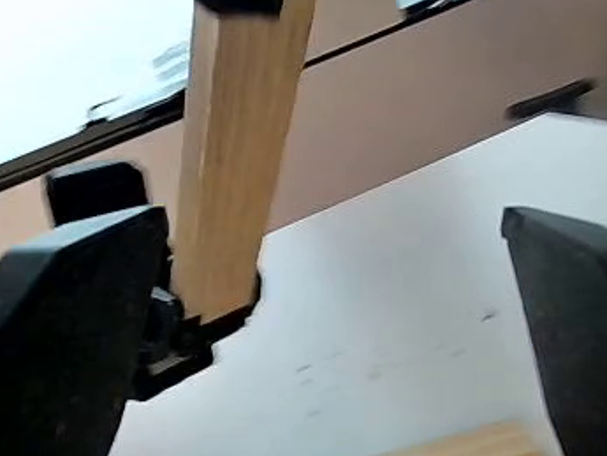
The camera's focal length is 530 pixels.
How much distance separates the camera from pixel (479,398)? Tell me briefly. Answer: Estimated at 39.5 centimetres.
Range to pixel (585,303)? Tell me briefly. Answer: Roughly 7.3 centimetres from the viewpoint.
Which one's further back, pixel (433,175) or pixel (88,356)? Tell me briefly. Answer: Probably pixel (433,175).
I need to know: is pixel (139,328) over 4 centimetres from the camera? True or false? Answer: true
How far away does pixel (314,356) sit from the point where this was shot? Tell me briefly. Answer: Looks like 53.9 centimetres.
Pixel (314,356) to pixel (479,398), how far? Tell me briefly. Answer: approx 18.7 centimetres
